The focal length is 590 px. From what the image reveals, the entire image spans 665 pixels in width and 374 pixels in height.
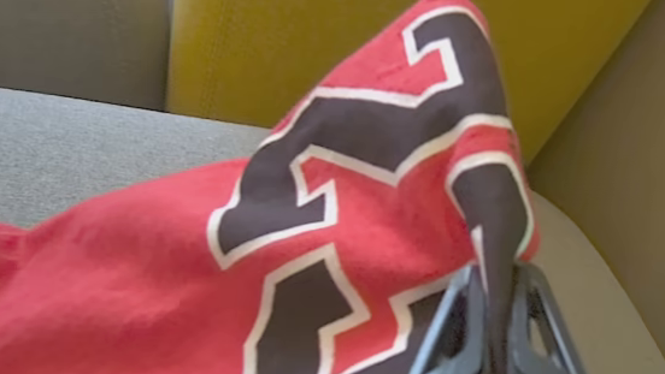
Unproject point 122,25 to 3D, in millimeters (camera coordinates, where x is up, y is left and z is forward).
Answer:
(112, 142, 475)

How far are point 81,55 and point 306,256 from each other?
367mm

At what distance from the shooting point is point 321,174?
166 millimetres

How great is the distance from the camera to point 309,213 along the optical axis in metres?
0.164

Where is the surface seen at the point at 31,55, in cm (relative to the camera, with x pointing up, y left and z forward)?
(8.5, 19.3, 45.8)

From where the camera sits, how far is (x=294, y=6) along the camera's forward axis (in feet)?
1.388

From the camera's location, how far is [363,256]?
5.81 inches

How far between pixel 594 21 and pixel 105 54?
1.135ft

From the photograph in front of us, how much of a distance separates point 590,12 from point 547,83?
0.208 ft

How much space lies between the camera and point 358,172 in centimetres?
15.6

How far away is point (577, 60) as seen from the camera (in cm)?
42.5

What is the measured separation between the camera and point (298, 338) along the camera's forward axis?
0.148m

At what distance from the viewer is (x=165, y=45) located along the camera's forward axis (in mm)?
493

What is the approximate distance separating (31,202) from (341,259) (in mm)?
181

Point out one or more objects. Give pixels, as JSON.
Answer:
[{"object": "garment", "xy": [78, 326]}]
